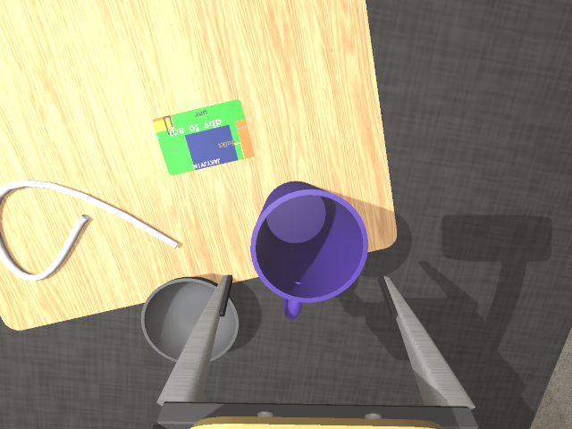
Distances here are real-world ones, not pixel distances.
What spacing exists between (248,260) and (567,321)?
15.24 inches

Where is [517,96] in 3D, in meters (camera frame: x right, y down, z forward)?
(0.228, -0.116, 0.225)

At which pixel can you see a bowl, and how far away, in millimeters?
(180,315), 251 millimeters

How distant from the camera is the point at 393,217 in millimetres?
242

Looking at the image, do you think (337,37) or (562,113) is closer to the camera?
(337,37)

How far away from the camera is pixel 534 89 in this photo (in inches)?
8.82

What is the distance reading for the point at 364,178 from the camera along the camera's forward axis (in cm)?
23.4

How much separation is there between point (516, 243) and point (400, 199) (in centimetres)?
14.3

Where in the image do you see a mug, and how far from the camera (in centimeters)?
(307, 245), 22.7 centimeters

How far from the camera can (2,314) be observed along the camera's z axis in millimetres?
248

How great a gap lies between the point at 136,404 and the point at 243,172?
12.14 inches

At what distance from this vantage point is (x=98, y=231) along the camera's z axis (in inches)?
9.26

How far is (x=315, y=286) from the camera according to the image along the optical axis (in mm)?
149

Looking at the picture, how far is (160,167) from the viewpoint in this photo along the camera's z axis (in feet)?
0.74

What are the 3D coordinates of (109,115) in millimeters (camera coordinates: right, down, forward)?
(-166, -93, 215)

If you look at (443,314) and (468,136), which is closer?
(468,136)

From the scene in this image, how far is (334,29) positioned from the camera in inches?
8.18

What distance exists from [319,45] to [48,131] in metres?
0.27

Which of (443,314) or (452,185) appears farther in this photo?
(443,314)

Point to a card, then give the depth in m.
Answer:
(204, 137), 0.221 m
